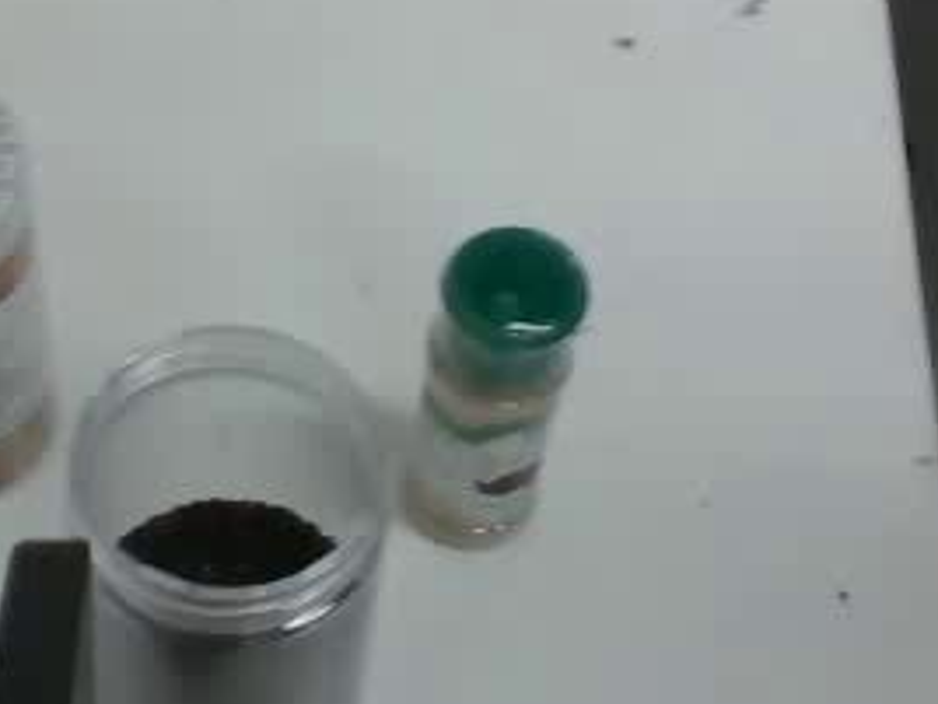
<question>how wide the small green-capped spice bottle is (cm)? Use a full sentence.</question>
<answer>Measured across, the small green-capped spice bottle comes to 3.3cm.</answer>
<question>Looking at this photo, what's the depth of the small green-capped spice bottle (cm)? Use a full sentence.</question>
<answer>As far as I can tell, the small green-capped spice bottle is 52.3cm from the camera.</answer>
